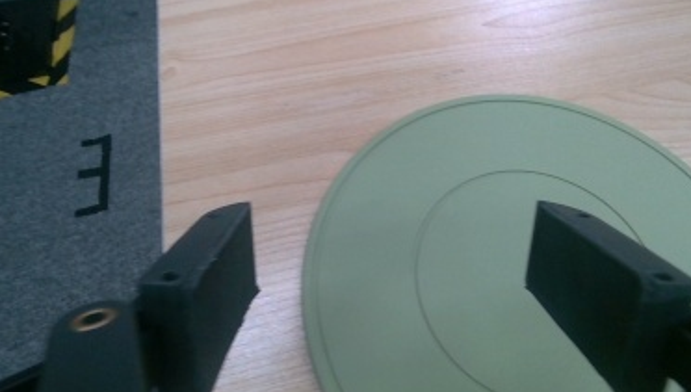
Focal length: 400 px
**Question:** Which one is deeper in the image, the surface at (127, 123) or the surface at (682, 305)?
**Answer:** the surface at (127, 123)

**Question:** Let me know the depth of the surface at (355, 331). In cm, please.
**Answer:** 13.4 cm

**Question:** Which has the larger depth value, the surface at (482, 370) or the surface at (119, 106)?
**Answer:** the surface at (119, 106)

